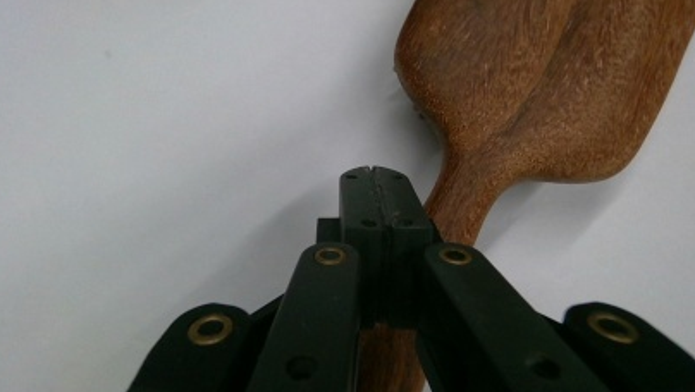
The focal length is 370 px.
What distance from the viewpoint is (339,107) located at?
14.0 cm

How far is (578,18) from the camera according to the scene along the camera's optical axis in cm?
10.7

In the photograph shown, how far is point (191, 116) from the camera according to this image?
13.3cm

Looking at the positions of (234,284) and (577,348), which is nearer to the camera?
(577,348)

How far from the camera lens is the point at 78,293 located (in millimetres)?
110

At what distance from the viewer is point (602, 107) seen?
0.106 meters

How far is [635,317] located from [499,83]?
7.2 centimetres

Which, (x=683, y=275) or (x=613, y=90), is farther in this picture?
(x=683, y=275)

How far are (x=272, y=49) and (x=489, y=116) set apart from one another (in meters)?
0.088

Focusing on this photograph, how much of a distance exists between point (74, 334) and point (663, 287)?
7.45 inches

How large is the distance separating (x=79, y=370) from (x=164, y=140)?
75mm

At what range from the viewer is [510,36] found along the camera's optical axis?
4.28 inches

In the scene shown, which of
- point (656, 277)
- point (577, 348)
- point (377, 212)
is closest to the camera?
point (577, 348)

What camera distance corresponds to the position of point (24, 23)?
0.139 metres

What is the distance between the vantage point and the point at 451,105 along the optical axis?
108 mm

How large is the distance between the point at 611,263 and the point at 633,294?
0.039 feet

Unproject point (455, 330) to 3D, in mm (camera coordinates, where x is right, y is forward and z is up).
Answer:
(18, 61, -22)

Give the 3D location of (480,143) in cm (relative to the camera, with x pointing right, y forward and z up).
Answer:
(3.5, 9.7, 1.4)

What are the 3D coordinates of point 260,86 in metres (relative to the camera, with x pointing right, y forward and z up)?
(-0.033, 0.140, 0.041)

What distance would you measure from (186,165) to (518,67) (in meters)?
0.110

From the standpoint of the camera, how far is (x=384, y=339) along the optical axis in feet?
0.279

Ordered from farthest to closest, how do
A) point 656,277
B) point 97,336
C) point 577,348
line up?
1. point 656,277
2. point 97,336
3. point 577,348
